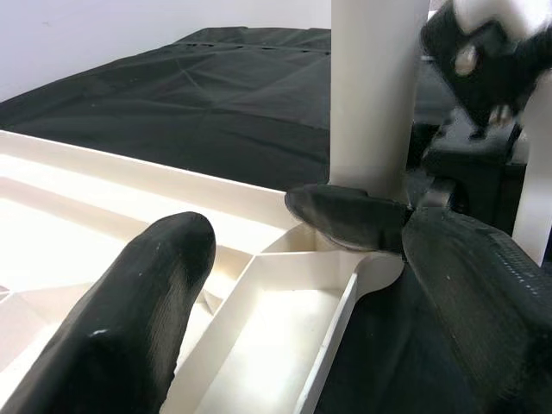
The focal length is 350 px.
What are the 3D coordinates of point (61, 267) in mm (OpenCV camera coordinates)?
(-136, 38, 220)

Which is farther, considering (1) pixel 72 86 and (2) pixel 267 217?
(1) pixel 72 86

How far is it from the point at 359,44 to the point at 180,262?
108 millimetres

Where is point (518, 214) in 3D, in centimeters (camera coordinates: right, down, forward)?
(8.1, 0.2, 11.9)

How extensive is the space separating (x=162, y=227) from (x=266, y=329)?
0.363 ft

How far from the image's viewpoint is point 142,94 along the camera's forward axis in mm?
418

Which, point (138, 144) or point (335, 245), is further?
point (138, 144)

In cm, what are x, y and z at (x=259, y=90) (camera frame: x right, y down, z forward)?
(-2.3, -13.4, 40.6)

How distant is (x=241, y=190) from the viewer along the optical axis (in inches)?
8.37

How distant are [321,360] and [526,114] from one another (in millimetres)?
113

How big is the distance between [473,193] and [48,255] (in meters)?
0.246

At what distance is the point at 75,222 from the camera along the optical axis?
0.251 meters

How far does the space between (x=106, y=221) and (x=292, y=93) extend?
0.792ft

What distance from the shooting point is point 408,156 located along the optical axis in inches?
6.75

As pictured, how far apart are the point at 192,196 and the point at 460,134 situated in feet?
0.539

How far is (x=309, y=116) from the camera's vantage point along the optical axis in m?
0.343

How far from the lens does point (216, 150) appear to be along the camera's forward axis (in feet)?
1.025

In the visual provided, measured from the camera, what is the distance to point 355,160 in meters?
0.162

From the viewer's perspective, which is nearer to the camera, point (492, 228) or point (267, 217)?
point (492, 228)

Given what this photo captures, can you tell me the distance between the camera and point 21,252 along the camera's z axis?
23.5 centimetres

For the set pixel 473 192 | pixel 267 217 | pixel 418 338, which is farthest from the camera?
pixel 267 217

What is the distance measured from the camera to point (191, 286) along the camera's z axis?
0.277ft

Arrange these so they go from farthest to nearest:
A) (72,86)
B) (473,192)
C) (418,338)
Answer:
1. (72,86)
2. (418,338)
3. (473,192)
